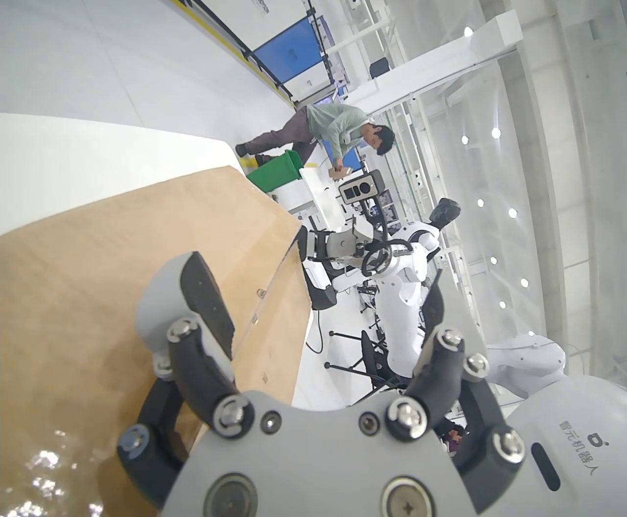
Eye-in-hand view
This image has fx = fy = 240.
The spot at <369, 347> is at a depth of 2.68 m.
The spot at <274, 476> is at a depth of 0.05 m.
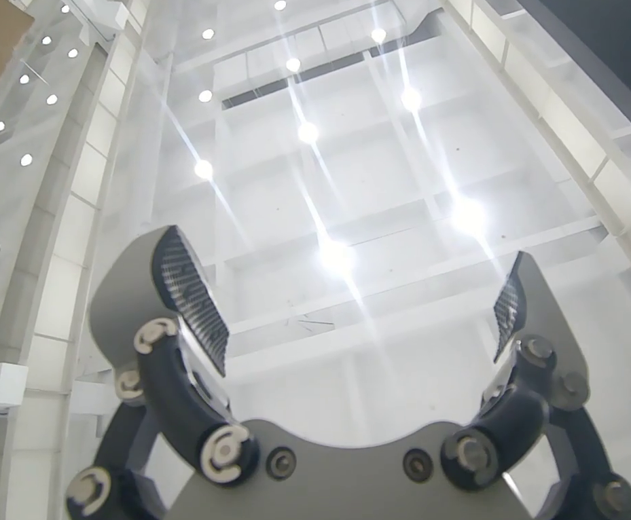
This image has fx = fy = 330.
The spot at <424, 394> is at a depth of 3.55 m.
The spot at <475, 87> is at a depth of 4.02 m.
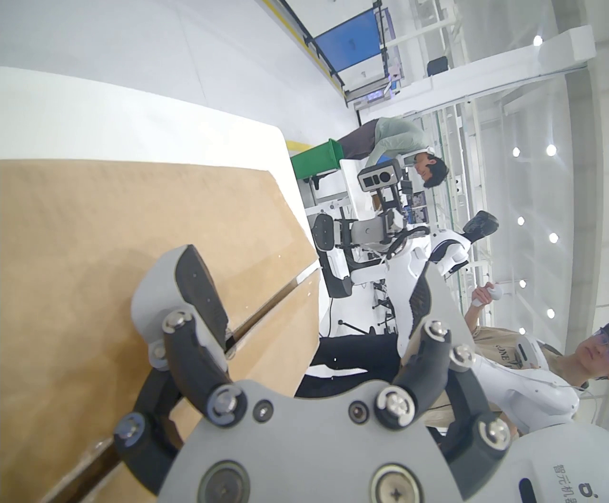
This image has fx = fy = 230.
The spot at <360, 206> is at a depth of 1.76 m.
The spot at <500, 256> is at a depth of 5.17 m.
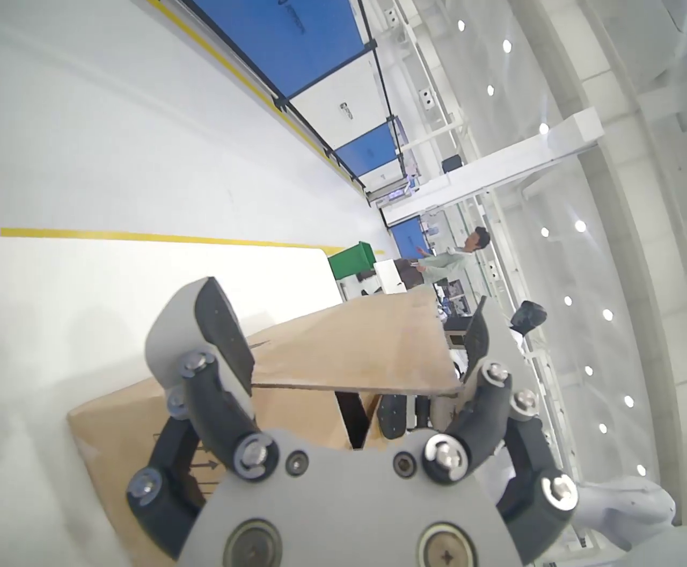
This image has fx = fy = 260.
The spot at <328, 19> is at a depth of 1.98 m.
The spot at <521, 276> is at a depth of 5.60 m.
